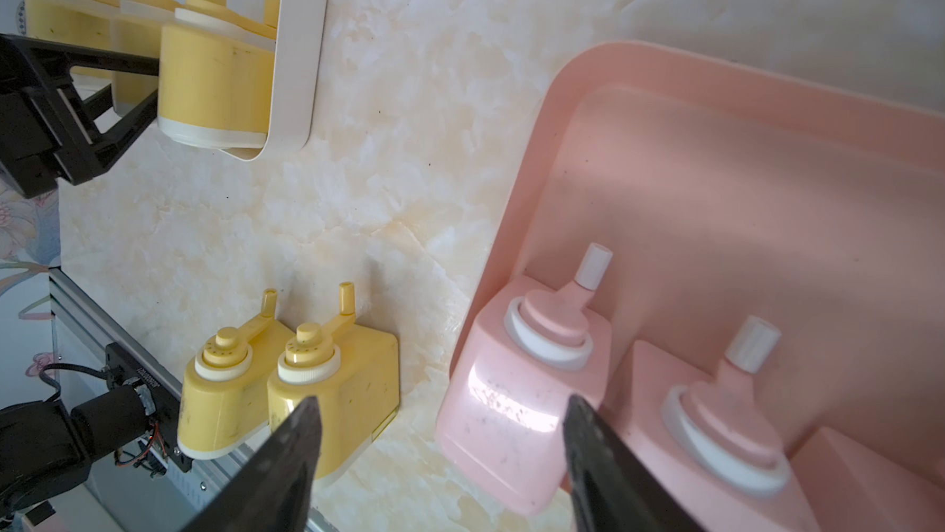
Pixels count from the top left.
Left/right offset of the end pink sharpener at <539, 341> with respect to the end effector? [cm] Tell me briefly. Estimate: 3.5 cm to the right.
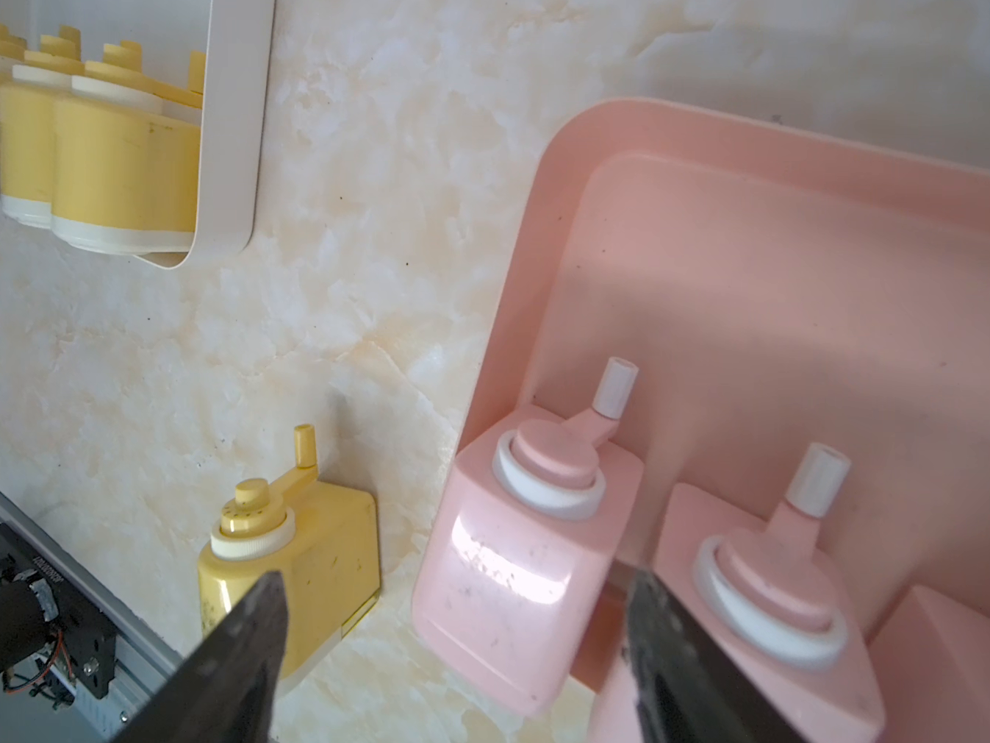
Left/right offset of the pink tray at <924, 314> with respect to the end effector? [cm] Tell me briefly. Estimate: 14.6 cm to the right.
